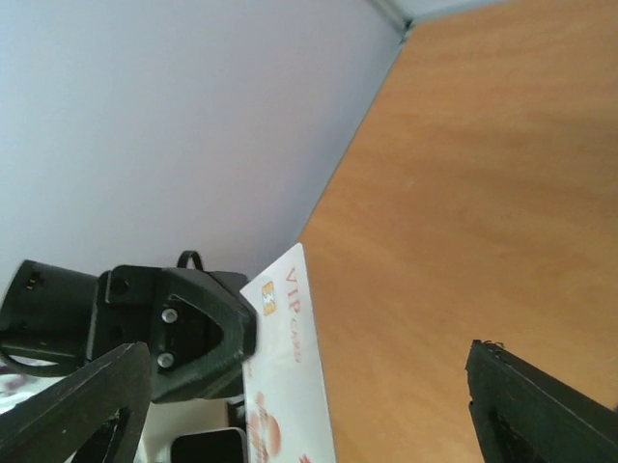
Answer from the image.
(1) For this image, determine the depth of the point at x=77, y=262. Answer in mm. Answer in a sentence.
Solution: The point at x=77, y=262 is at a depth of 639 millimeters.
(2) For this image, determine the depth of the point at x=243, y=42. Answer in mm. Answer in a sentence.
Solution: The point at x=243, y=42 is at a depth of 660 millimeters.
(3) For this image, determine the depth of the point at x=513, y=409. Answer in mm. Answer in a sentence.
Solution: The point at x=513, y=409 is at a depth of 79 millimeters.
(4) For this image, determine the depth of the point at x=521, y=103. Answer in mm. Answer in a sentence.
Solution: The point at x=521, y=103 is at a depth of 467 millimeters.
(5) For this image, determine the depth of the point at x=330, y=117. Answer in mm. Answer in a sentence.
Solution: The point at x=330, y=117 is at a depth of 777 millimeters.
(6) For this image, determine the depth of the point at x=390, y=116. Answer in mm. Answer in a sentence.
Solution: The point at x=390, y=116 is at a depth of 667 millimeters.
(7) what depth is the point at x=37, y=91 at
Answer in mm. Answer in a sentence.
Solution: In camera coordinates, the point at x=37, y=91 has a depth of 544 millimeters.
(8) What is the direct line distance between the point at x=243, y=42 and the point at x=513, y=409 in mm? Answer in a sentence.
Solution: The distance from the point at x=243, y=42 to the point at x=513, y=409 is 702 millimeters.
